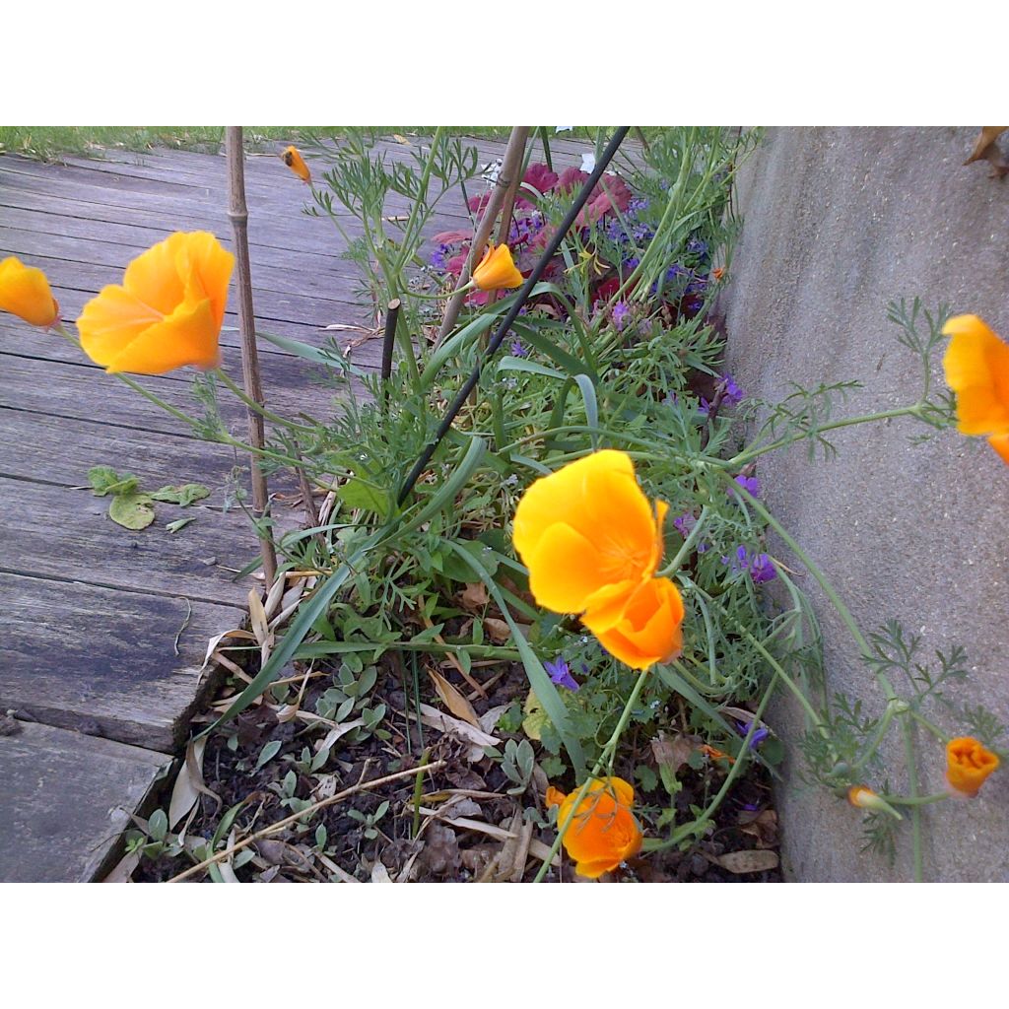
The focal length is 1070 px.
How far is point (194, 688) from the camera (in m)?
0.68
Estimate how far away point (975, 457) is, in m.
0.48
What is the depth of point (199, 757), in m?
0.66
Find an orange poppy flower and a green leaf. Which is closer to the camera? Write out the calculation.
Orange poppy flower: at (601, 556), depth: about 39.0 cm
Green leaf: at (532, 668), depth: about 61.5 cm
Compare the depths: 39.0 < 61.5
Closer: orange poppy flower
